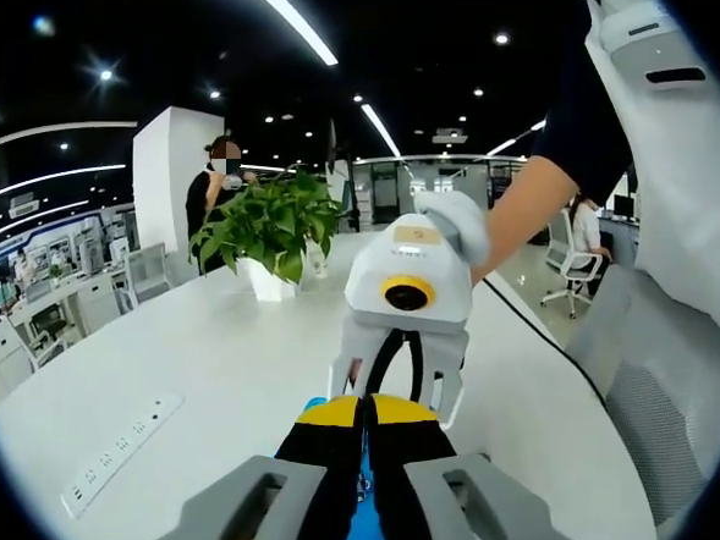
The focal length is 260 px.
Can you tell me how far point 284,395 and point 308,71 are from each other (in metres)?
3.57

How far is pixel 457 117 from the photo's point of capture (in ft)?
13.58

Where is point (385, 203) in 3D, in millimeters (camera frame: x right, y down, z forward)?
(556, -1455, 5485)

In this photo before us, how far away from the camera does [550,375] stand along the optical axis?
0.872ft

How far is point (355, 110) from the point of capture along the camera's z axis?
3.83m

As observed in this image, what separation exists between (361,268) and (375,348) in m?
0.06

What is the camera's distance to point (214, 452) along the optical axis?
0.657 ft

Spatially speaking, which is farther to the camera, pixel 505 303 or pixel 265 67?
pixel 265 67

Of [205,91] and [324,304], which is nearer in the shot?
[324,304]

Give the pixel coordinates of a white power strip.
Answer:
[120,450]

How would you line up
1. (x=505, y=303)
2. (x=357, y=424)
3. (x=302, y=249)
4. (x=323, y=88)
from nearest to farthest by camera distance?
(x=357, y=424)
(x=505, y=303)
(x=302, y=249)
(x=323, y=88)

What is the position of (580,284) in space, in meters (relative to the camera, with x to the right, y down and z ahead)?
(2.022, 0.106, 1.732)

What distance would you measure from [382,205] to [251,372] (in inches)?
214.04

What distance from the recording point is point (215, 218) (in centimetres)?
61.9

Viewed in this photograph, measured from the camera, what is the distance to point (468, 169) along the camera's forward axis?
16.678ft

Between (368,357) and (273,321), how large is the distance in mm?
420

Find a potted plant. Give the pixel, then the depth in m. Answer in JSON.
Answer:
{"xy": [274, 230], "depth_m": 0.554}

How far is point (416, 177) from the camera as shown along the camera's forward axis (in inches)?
207.98

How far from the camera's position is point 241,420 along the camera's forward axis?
256mm
